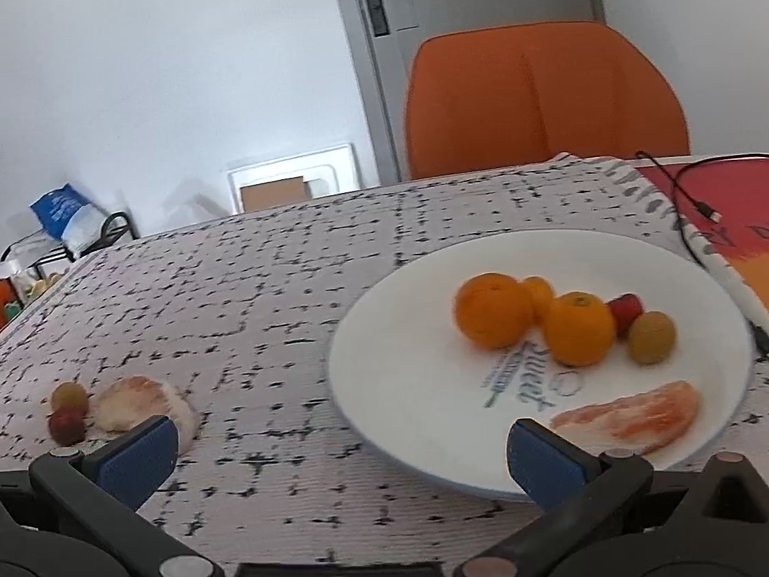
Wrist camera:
**Question:** Which object has less sideways clearance from the picture's left border, the red fruit at (626,307) or the small orange at (492,307)?
A. the small orange
B. the red fruit
**Answer:** A

**Question:** From the camera's view, which side of the small orange at (492,307) should I push, left or right, to slide it away from the red fruit at (626,307)?
A. right
B. left
**Answer:** A

**Question:** Between saying the brownish round fruit at (653,332) is on the photo's right and saying it is on the photo's left, which is the mistake, the first or the second?
A. the first
B. the second
**Answer:** B

**Question:** If this photo were printed mirror-reversed across a two-page spread, which page would the brownish round fruit at (653,332) be on, left or right?
A. right
B. left
**Answer:** B

